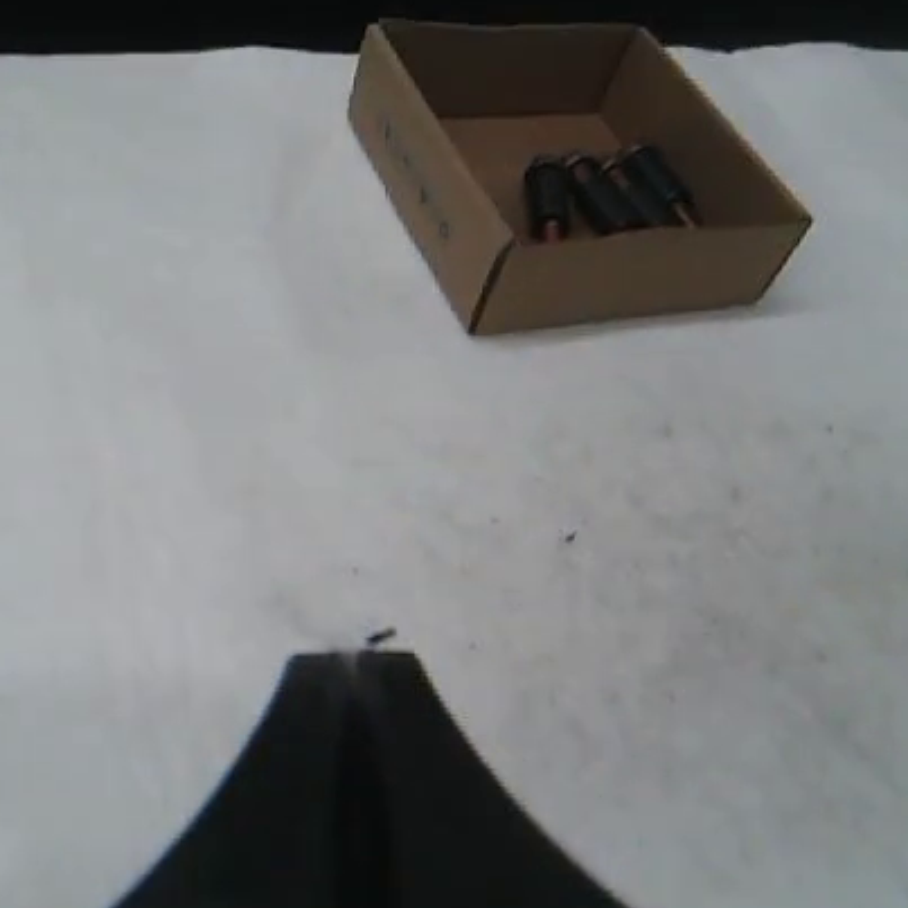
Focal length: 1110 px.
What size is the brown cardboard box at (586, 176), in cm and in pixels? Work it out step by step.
Actual size ≈ 17.4 cm
Edges: (381, 176), (773, 176)
Apparent size = 773 - 381 = 392 px
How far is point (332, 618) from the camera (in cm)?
34.0
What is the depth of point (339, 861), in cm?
8.5
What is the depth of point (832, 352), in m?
0.491
